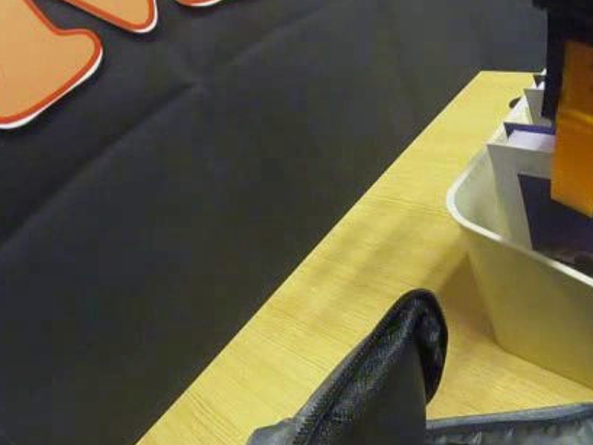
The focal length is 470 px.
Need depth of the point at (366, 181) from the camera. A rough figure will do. Around 27 inches
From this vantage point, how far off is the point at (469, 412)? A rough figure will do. Around 15 inches
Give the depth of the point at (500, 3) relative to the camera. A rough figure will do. Around 33 inches
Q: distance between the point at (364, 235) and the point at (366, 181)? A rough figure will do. Around 4 inches
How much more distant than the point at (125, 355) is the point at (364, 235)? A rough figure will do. Around 7 inches
